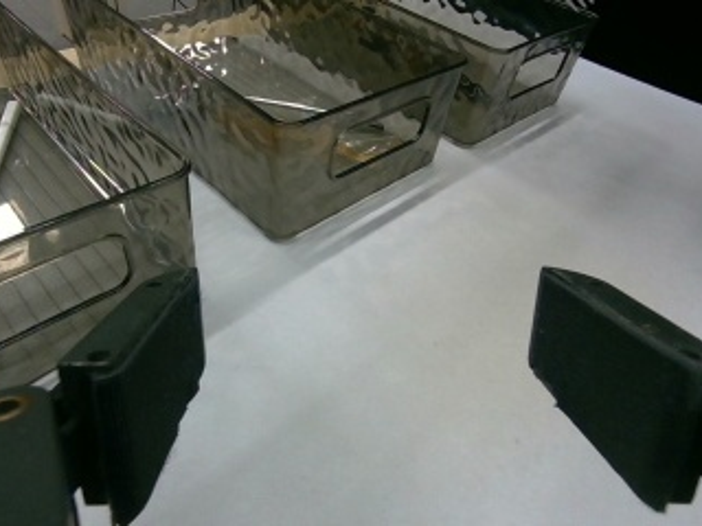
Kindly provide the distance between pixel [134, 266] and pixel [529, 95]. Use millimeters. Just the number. 339
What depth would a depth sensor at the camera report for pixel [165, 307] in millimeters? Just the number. 78
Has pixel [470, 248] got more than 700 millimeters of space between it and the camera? no
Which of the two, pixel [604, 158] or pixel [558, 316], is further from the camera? pixel [604, 158]
